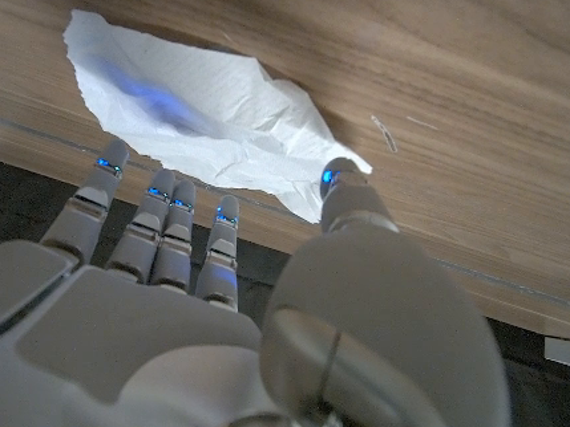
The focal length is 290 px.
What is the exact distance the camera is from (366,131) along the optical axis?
189mm

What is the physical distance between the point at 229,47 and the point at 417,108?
0.098 metres

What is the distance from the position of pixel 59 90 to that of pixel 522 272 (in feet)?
1.611

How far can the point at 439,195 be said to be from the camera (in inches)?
9.76

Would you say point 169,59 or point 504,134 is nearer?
point 169,59

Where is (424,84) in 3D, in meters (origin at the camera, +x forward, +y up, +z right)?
(0.149, 0.054, 0.061)

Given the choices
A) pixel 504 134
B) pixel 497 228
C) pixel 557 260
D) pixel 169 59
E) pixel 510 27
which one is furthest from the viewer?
pixel 557 260

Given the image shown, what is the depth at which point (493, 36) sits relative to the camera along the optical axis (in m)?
0.124

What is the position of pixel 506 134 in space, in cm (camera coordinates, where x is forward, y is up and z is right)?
(17.3, 3.6, 10.7)

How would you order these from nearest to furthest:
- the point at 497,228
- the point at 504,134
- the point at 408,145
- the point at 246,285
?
the point at 504,134
the point at 408,145
the point at 497,228
the point at 246,285

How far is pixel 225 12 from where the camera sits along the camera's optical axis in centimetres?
12.6

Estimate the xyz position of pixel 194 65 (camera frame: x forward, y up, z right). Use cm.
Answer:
(14.7, 7.1, -4.7)

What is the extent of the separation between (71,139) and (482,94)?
0.363 metres

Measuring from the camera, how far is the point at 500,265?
37.7 centimetres

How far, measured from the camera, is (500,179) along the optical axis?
21.2 cm

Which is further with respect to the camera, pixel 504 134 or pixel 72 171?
pixel 72 171

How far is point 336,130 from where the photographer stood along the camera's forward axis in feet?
0.633

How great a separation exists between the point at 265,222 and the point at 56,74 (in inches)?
11.99

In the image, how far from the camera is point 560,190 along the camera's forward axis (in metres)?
0.212

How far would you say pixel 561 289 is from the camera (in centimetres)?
41.2

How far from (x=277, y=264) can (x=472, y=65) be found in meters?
0.609

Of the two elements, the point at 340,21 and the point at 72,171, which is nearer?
the point at 340,21

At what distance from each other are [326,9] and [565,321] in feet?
2.170
